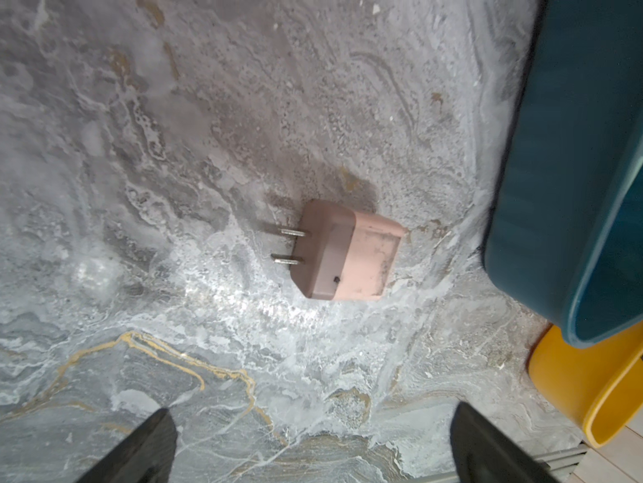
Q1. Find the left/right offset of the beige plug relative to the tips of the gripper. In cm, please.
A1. Right by 1.2 centimeters.

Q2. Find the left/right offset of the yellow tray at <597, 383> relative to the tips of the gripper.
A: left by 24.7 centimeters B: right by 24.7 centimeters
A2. B

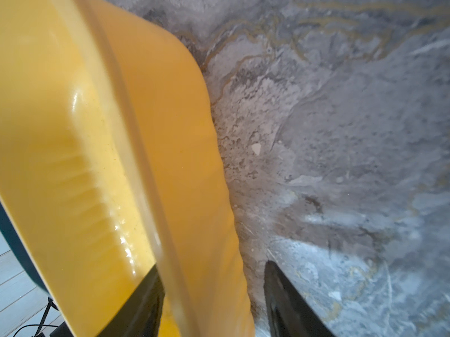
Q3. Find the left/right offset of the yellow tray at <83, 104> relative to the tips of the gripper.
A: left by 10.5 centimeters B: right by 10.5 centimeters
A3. A

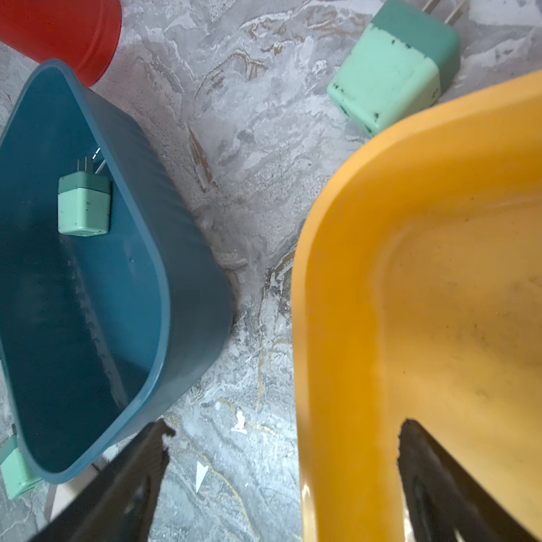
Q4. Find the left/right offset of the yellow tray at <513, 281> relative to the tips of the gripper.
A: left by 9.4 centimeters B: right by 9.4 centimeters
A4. B

